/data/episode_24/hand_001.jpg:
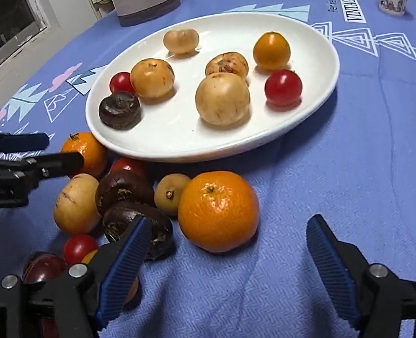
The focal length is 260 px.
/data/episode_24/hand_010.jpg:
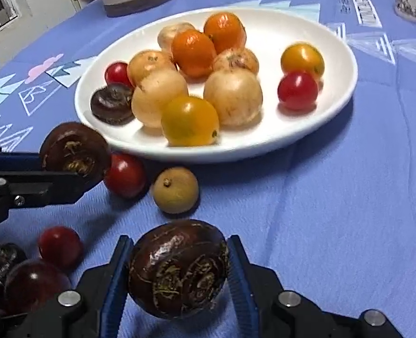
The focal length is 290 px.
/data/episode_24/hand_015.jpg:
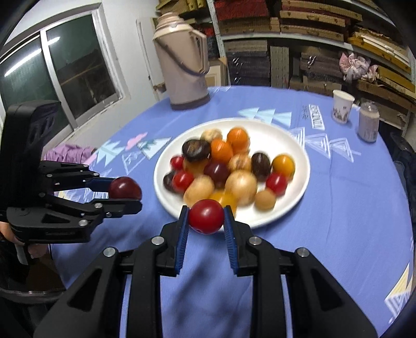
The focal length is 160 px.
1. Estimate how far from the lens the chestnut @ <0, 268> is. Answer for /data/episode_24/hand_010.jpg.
145mm
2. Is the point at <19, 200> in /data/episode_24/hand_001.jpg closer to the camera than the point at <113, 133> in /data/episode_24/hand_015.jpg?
yes
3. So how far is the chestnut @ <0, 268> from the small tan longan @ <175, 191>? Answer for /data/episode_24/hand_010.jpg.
127mm
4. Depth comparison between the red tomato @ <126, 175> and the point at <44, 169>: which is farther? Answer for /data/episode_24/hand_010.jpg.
the red tomato @ <126, 175>
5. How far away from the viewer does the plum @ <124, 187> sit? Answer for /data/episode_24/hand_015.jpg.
150mm
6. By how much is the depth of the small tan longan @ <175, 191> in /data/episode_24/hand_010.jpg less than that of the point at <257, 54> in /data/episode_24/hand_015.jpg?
870mm
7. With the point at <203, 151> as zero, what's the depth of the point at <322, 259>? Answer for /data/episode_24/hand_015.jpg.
-101mm
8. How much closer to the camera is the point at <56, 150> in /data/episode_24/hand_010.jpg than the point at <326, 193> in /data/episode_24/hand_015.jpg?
58mm
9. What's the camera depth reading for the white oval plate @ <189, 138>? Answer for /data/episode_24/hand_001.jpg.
212mm
